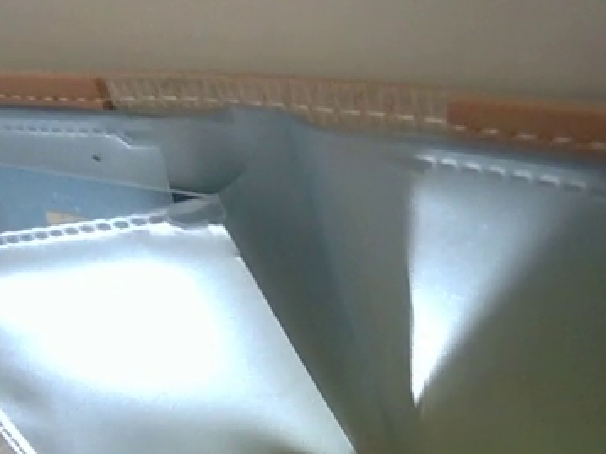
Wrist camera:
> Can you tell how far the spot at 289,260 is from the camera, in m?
0.074
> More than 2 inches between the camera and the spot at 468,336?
Yep.
